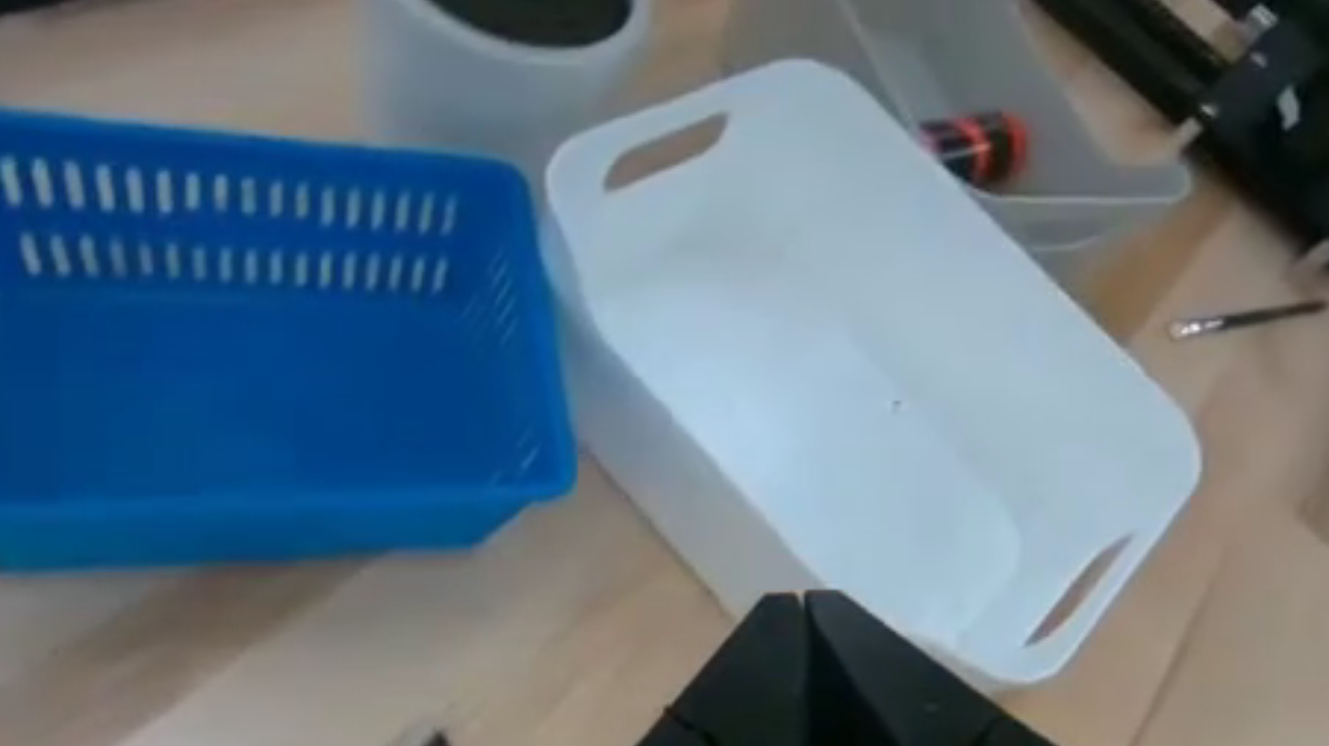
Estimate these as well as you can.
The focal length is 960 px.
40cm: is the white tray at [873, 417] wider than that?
Nope
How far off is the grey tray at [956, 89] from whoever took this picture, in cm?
48.9cm
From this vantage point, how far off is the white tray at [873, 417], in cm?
36.7cm
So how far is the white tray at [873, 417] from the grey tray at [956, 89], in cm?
22.2cm
